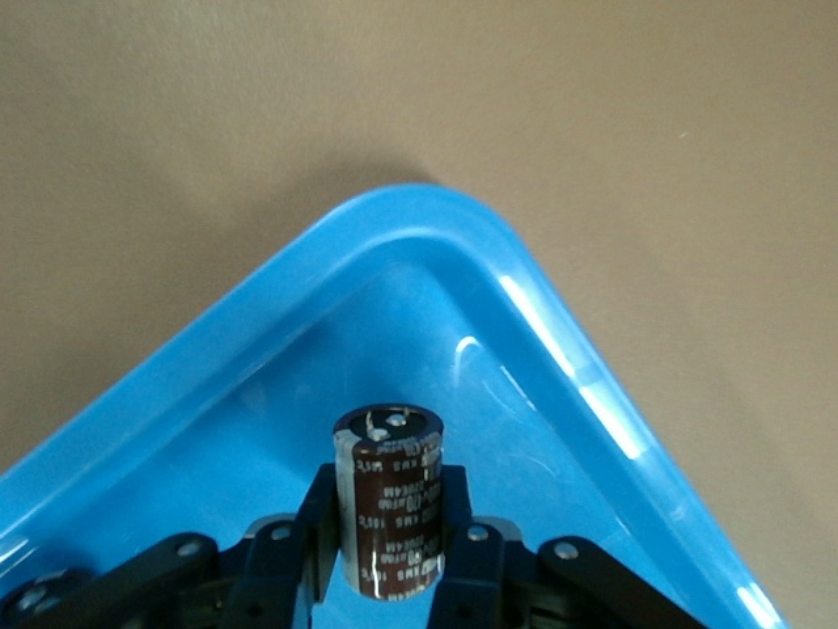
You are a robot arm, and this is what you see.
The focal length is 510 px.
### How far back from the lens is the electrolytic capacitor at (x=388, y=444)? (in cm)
approximately 12.8cm

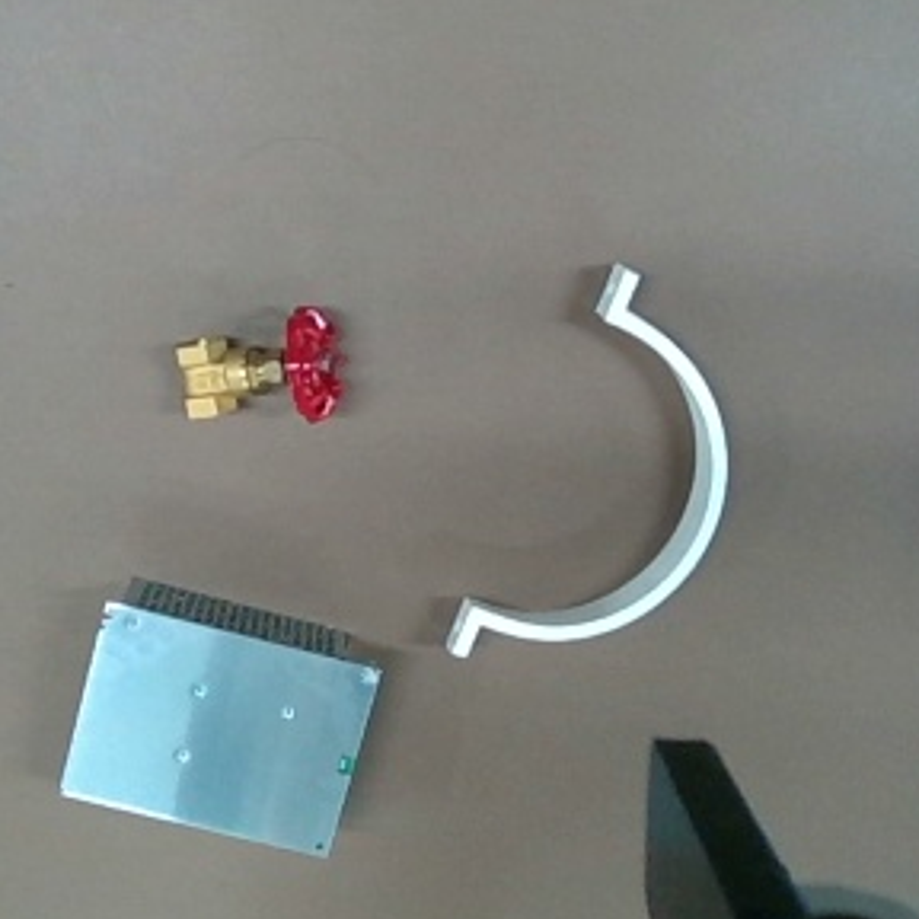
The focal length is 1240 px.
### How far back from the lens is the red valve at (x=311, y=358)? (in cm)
approximately 54.3cm

